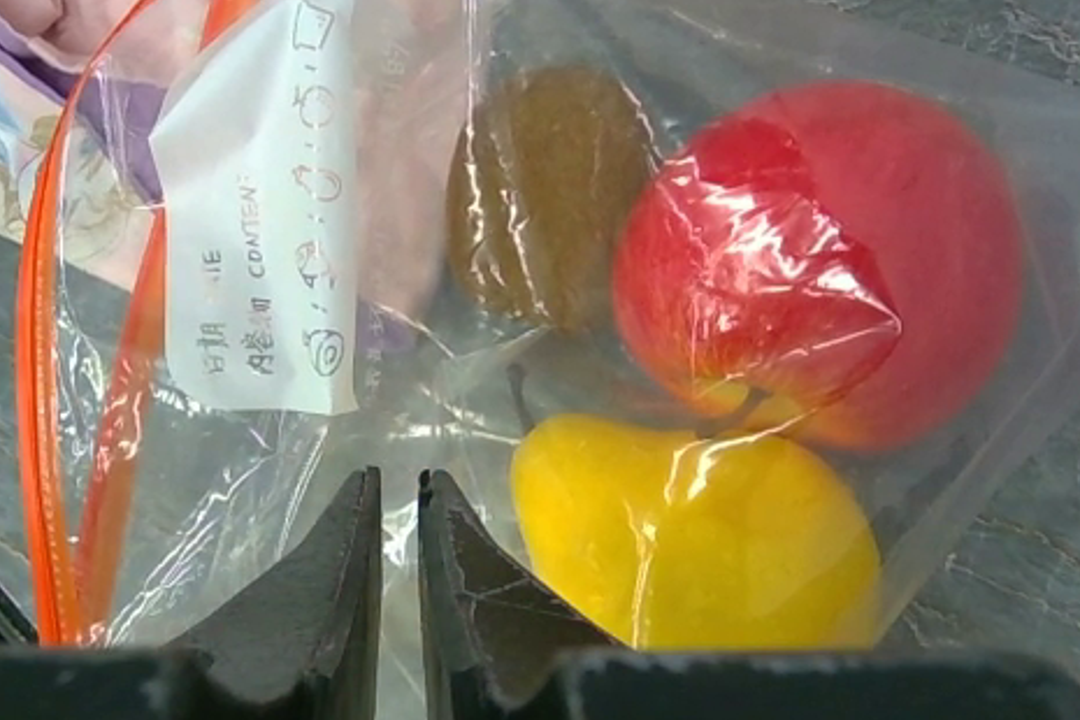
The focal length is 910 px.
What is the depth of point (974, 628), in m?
0.207
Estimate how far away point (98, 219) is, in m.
0.332
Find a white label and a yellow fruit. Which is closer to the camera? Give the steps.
White label: pixel (252, 142), depth ≈ 20.3 cm
Yellow fruit: pixel (684, 540), depth ≈ 17.2 cm
Comparison: 17.2 < 20.3
Closer: yellow fruit
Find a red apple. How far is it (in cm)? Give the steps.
Pixel: (818, 261)
Edges: (634, 211), (1018, 303)
Size in pixels = √((1018 − 634)² + (303 − 211)²) = 395 px
Physical size ≈ 7.3 cm
Depth = focal length × physical size / size in pixels = 910 × 7.3 / 395 = 16.8 cm
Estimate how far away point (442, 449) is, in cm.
27.0
